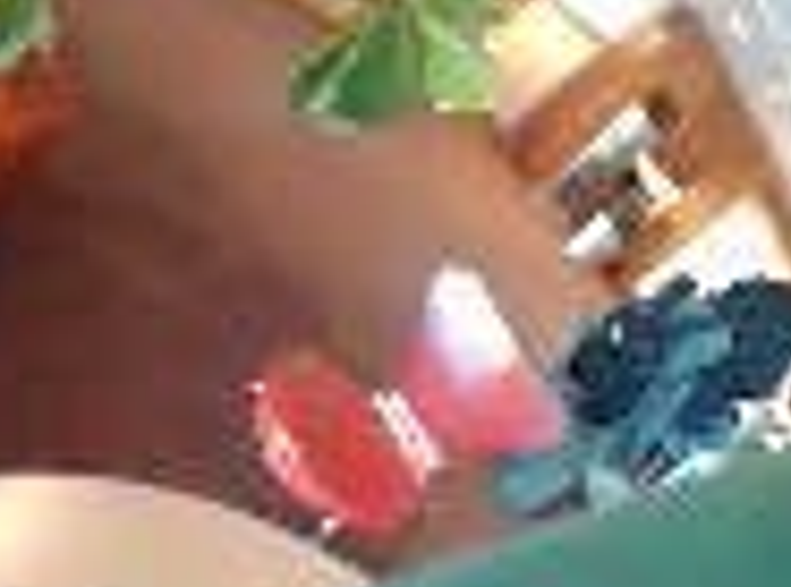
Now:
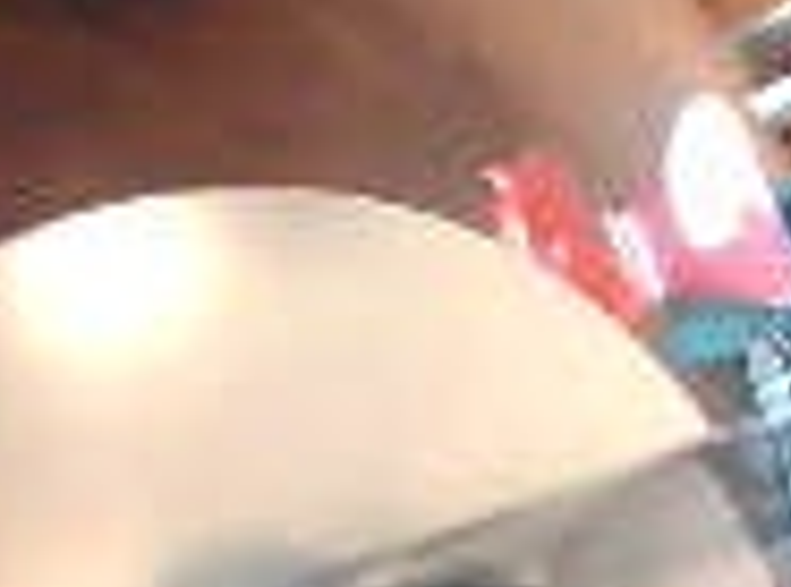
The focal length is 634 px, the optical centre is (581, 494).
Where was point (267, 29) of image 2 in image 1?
[59, 268]
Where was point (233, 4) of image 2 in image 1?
[26, 248]
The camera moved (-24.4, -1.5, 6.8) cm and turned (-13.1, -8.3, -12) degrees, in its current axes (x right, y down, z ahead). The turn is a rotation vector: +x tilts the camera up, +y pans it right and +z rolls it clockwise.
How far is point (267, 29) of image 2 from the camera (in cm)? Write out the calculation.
Match in image 1: (59, 268)
Lens distortion: too large to triangulate
Depth by eye ≈ 126.4 cm
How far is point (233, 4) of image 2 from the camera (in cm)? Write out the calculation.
Match in image 1: (26, 248)
Lens distortion: too large to triangulate
Depth by eye ≈ 118.6 cm
